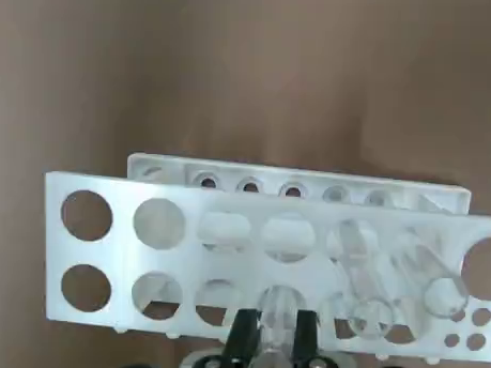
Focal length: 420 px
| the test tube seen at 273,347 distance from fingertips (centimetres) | 2.5 |
